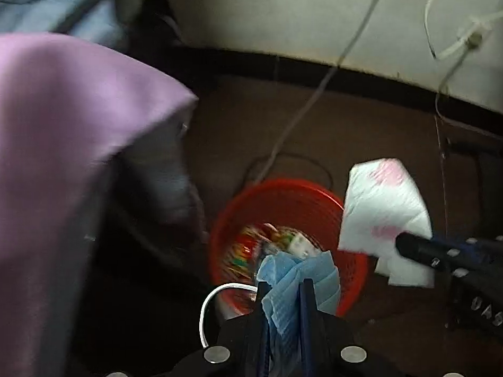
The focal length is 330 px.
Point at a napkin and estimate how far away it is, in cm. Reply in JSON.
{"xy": [384, 204], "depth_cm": 20.3}
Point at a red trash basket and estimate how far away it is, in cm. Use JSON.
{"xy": [286, 199], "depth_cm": 49.0}
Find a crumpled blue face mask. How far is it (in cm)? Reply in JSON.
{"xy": [283, 304], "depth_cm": 10.8}
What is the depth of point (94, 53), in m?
0.127
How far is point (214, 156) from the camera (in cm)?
95.5
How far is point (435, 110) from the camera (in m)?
1.077
